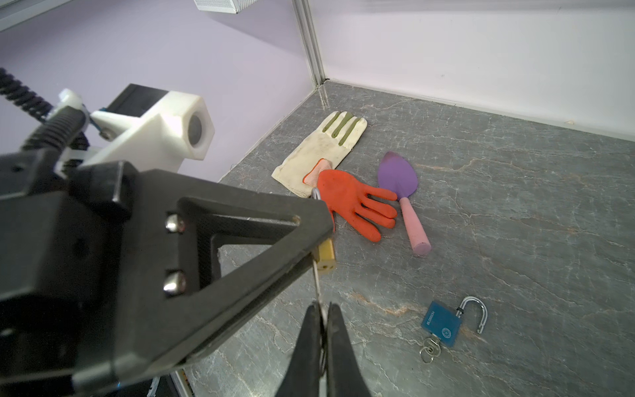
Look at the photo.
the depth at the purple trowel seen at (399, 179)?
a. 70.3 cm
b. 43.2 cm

b. 43.2 cm

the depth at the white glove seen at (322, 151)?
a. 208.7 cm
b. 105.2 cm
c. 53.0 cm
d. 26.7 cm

c. 53.0 cm

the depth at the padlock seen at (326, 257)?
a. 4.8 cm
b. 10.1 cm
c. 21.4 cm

b. 10.1 cm

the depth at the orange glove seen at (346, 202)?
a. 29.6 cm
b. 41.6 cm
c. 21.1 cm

b. 41.6 cm

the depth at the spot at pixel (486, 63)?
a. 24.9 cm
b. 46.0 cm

b. 46.0 cm

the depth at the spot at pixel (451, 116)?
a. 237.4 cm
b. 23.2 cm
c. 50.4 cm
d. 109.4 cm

c. 50.4 cm

